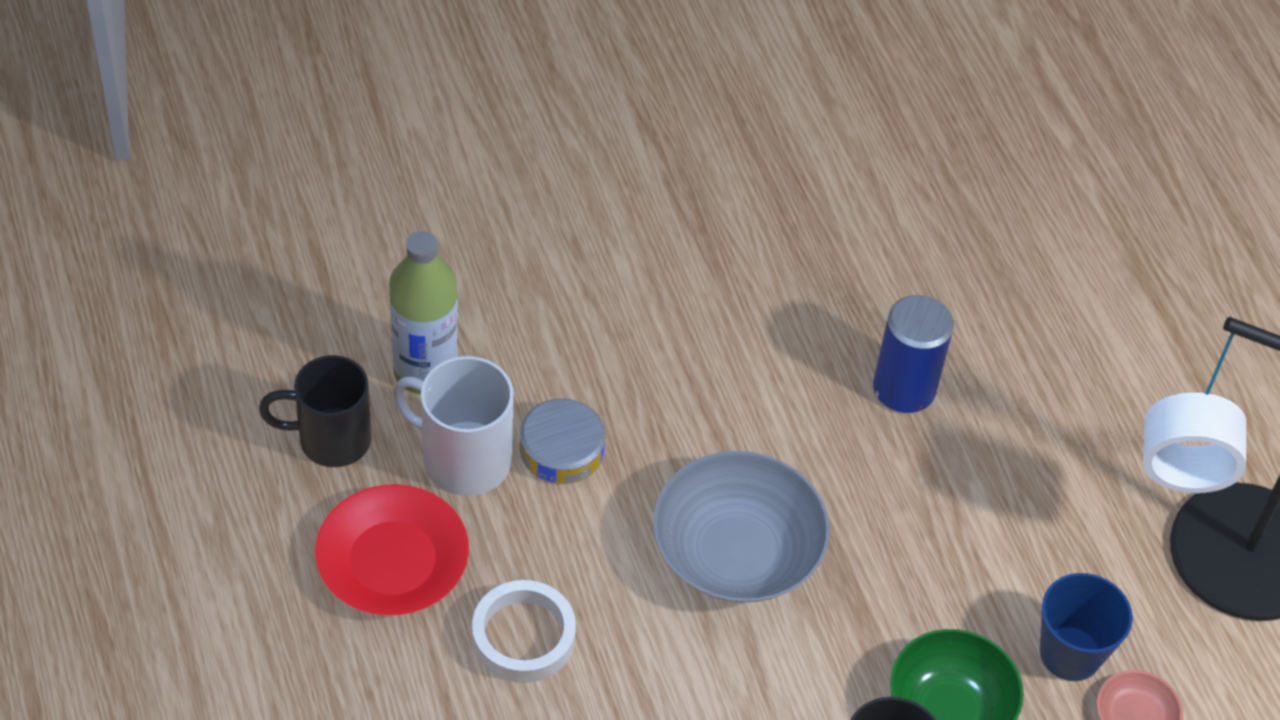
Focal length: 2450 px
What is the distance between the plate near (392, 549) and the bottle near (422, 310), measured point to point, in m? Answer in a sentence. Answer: As the crow flies, the plate near (392, 549) to the bottle near (422, 310) is 0.2 meters.
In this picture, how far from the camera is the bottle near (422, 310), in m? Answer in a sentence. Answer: Judging by eye, the bottle near (422, 310) is 2.4 meters from the camera.
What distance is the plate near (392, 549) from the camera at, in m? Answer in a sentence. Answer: The depth of the plate near (392, 549) is 2.4 meters.
